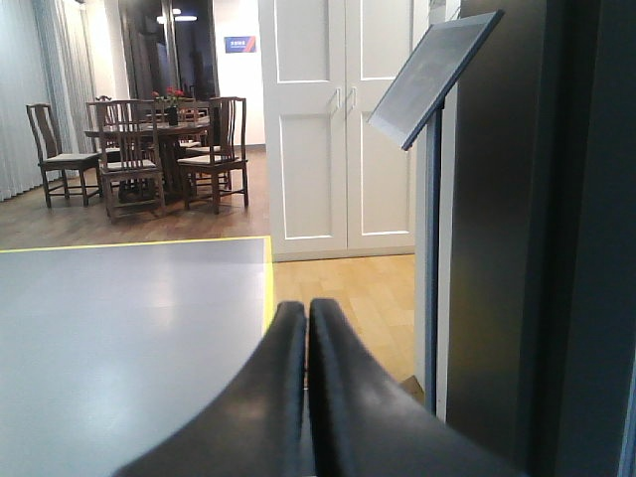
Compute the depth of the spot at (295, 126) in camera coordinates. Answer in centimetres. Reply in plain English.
In camera coordinates, the spot at (295, 126) has a depth of 282.3 centimetres.
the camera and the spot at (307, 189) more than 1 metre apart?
yes
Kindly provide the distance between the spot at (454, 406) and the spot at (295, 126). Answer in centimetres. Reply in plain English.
The spot at (295, 126) lies at a distance from the spot at (454, 406) of about 192.2 centimetres.
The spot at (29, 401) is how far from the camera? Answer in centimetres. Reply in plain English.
The distance between the lens and the spot at (29, 401) is 181.0 centimetres.
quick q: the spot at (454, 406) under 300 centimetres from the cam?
yes
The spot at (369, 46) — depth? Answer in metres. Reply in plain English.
The spot at (369, 46) appears at a camera distance of 2.715 metres.
